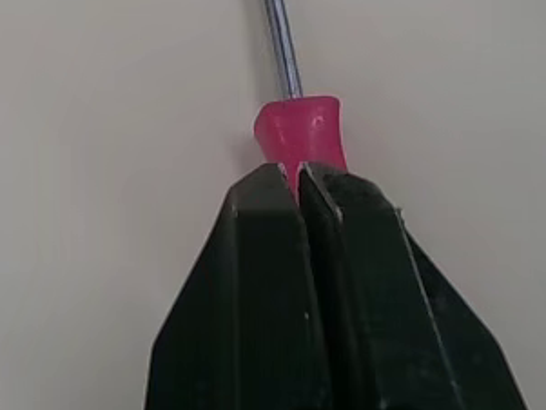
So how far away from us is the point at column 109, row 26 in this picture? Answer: 16.4 centimetres
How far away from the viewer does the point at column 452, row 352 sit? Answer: 6.6 centimetres
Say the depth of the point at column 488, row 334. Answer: 6.8 centimetres
